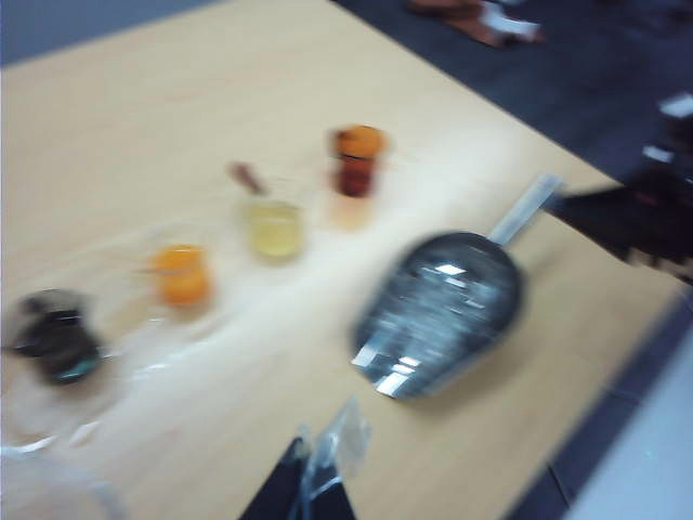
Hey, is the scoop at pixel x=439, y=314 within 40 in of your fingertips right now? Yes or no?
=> yes
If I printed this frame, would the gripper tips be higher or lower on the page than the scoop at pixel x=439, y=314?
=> lower
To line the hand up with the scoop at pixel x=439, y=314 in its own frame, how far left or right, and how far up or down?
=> right 3.3 in, down 7.2 in
